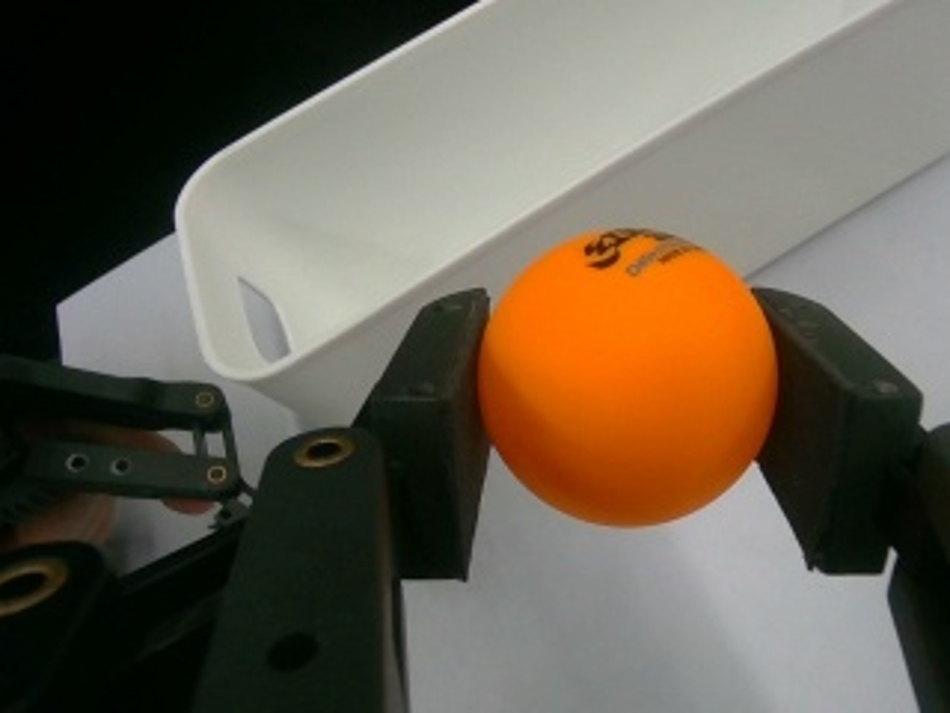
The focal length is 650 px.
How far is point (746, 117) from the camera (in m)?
0.176
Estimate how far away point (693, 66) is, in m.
0.272
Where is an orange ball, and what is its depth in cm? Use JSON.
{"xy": [627, 372], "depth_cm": 8.0}
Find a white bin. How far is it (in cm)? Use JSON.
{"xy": [711, 120], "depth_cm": 17.0}
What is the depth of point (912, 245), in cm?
23.8
